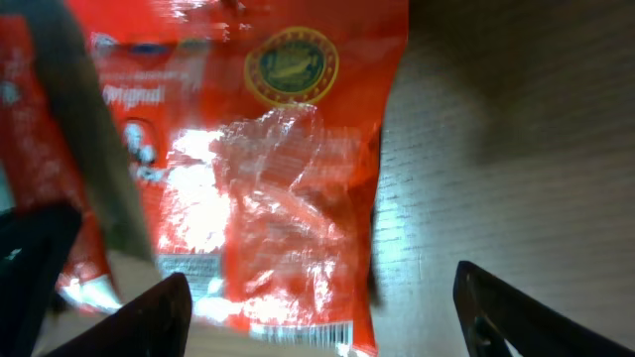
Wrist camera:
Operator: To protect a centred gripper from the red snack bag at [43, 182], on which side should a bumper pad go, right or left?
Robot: left
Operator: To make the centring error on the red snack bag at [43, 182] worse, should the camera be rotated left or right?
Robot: right
